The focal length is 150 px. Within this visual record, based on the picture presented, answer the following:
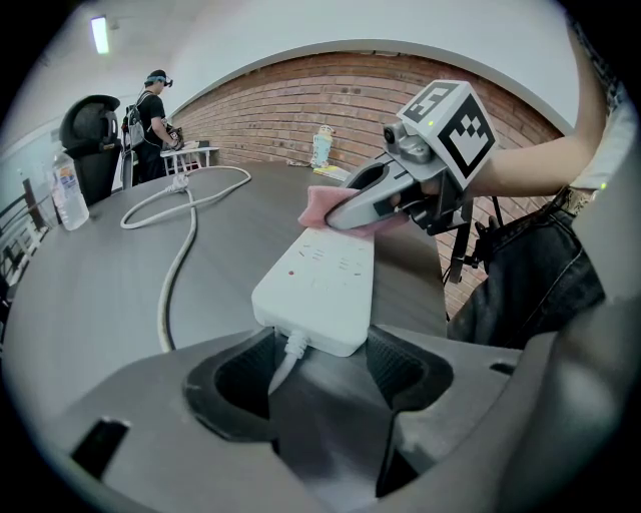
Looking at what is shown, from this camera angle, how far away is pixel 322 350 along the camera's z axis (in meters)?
0.10

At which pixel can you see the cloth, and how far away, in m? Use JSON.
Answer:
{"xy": [318, 203], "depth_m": 0.162}

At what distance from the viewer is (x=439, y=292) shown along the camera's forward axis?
18.3 centimetres

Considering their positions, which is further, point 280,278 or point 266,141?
point 266,141

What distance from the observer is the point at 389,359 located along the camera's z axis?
6.4cm

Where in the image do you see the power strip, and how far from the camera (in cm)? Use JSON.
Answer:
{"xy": [318, 285], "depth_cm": 11.4}

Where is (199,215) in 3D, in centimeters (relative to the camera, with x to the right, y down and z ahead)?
(-19.9, -6.5, 20.6)

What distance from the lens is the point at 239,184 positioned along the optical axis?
1.123ft

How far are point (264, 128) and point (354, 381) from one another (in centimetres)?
140.3

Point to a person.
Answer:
(152, 109)

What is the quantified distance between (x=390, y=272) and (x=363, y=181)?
12.5 cm

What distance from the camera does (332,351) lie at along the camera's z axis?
0.320 ft

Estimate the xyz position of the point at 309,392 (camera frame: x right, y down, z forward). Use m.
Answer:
(-0.007, 0.090, 0.079)

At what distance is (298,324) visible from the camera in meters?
0.09

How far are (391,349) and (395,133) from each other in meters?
0.19

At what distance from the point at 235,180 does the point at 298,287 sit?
0.42 m

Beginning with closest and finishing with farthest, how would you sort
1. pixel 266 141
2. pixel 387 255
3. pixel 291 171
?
pixel 387 255 < pixel 291 171 < pixel 266 141

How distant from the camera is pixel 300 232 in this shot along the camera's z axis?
223mm

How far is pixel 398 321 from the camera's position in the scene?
13.7 cm
